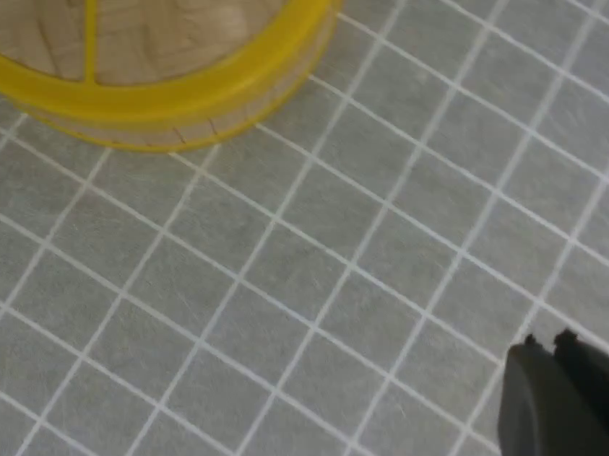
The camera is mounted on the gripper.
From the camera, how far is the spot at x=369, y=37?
That's 39 cm.

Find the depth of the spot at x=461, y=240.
The camera is 38 cm from the spot at x=461, y=240.

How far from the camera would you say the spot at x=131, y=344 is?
36 cm or so.

